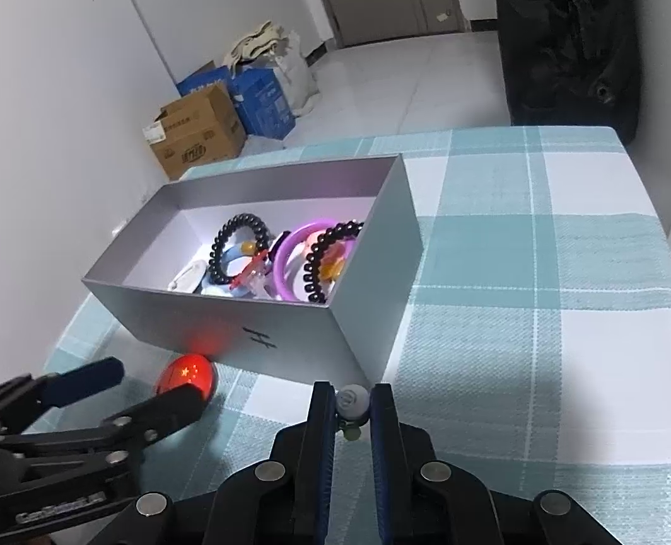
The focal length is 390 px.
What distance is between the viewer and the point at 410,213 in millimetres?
194

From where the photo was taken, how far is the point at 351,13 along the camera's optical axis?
2.125 metres

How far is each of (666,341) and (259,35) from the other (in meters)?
1.568

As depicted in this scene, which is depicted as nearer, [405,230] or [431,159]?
[405,230]

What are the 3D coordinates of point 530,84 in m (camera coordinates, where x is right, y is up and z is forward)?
(0.231, 0.230, 0.387)

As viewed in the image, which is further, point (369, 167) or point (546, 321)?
point (369, 167)

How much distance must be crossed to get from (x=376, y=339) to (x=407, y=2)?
2516 millimetres

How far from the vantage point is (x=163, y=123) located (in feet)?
3.487

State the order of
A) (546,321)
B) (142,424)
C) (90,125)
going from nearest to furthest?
(142,424), (546,321), (90,125)

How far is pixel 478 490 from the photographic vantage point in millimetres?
67

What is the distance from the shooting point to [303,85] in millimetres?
1554

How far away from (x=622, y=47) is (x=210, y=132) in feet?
3.535

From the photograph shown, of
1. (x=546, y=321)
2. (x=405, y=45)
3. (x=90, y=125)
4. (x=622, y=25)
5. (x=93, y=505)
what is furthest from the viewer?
(x=405, y=45)

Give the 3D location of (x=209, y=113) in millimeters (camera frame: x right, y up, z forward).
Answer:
(-378, 479, 1054)

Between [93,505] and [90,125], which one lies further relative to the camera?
[90,125]

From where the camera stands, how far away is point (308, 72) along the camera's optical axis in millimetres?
1567

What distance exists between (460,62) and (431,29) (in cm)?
70.0

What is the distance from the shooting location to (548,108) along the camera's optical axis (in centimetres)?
37.8

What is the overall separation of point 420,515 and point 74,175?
1220 millimetres

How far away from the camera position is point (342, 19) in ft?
7.145

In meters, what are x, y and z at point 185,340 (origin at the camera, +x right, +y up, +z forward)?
(-0.083, -0.037, 0.201)

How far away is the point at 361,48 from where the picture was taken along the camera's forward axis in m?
2.192

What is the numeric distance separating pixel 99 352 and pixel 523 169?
33.7cm
